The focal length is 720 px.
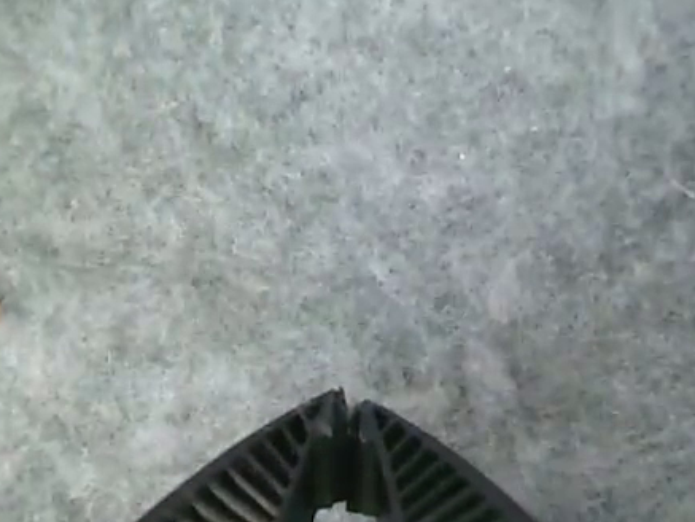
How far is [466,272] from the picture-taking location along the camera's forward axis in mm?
134

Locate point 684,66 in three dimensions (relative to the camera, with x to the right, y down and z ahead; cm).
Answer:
(6.3, -3.7, 13.3)

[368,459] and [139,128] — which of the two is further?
[139,128]

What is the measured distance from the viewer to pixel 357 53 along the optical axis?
0.481 feet

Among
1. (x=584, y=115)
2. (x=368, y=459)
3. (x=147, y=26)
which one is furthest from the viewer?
(x=147, y=26)

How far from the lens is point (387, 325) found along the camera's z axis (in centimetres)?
13.5

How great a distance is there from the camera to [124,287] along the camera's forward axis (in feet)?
0.48

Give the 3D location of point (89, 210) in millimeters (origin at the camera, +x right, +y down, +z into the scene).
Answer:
(-52, -10, 151)

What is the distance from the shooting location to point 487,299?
0.435 feet

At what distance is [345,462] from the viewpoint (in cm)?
12.2

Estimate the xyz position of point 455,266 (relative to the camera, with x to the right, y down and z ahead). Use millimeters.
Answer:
(20, 1, 135)

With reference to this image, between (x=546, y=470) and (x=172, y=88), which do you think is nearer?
(x=546, y=470)

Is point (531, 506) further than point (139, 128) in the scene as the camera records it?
No

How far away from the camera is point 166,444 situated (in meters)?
0.14

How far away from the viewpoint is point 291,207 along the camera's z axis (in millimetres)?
143

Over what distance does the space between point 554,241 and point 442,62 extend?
0.137ft

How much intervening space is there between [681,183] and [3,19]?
143mm

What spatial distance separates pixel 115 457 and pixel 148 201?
51 mm

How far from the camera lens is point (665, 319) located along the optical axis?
12.6 cm

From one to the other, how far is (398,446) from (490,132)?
0.208 ft

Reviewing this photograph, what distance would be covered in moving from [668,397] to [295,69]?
9.6cm

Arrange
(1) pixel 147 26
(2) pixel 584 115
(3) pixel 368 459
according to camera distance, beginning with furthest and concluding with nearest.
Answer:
(1) pixel 147 26 > (2) pixel 584 115 > (3) pixel 368 459
